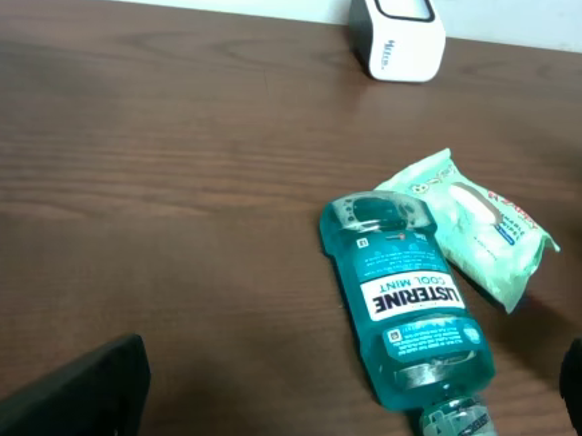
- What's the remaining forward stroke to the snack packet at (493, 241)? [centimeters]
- around 17.7 centimeters
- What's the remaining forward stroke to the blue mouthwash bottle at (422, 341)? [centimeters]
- around 9.2 centimeters
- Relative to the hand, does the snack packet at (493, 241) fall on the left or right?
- right
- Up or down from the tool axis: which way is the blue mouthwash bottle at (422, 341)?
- down
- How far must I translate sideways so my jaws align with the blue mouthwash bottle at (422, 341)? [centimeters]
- right: 3.5 centimeters
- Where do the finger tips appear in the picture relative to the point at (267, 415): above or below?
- above
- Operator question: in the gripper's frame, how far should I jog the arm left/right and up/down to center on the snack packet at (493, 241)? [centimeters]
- right: 9.3 centimeters, down: 7.4 centimeters
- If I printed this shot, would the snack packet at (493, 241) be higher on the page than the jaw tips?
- yes
